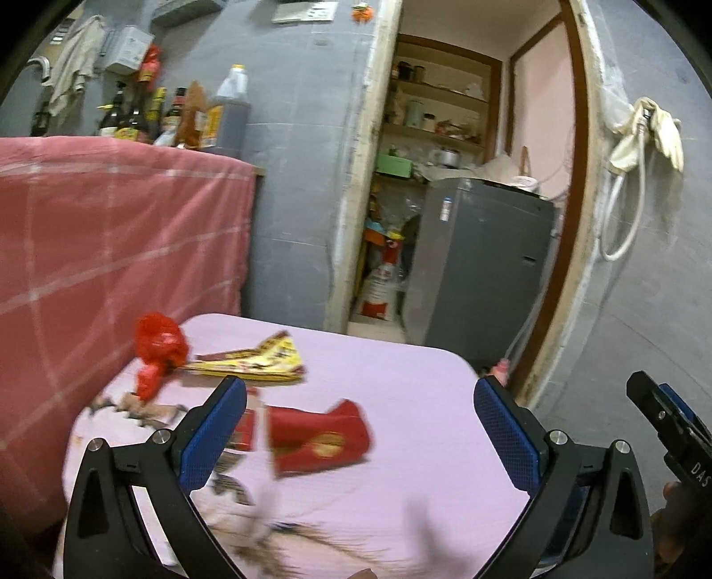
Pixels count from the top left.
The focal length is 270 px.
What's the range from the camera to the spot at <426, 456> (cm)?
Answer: 21.5
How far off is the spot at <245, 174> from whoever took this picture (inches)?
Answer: 19.1
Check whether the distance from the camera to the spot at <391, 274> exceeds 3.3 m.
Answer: No.
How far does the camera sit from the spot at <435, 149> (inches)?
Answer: 65.1
